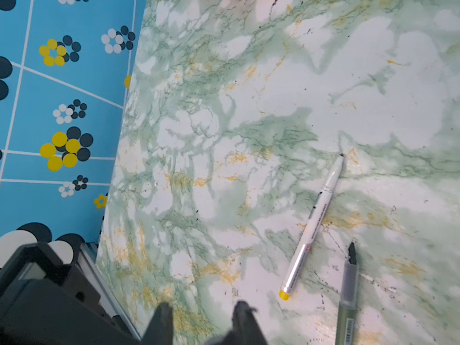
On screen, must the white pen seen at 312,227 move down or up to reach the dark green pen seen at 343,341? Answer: down
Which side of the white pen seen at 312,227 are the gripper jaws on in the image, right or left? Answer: left
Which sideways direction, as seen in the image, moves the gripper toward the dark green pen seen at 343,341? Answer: right
